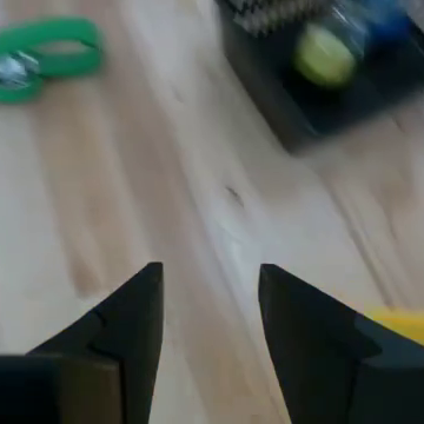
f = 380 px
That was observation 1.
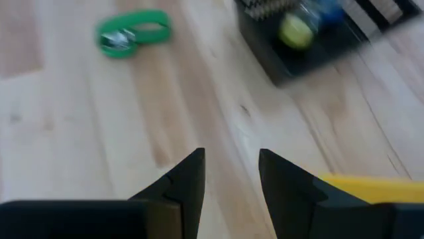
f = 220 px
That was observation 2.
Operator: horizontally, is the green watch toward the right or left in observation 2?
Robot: left
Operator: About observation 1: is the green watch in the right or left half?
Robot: left
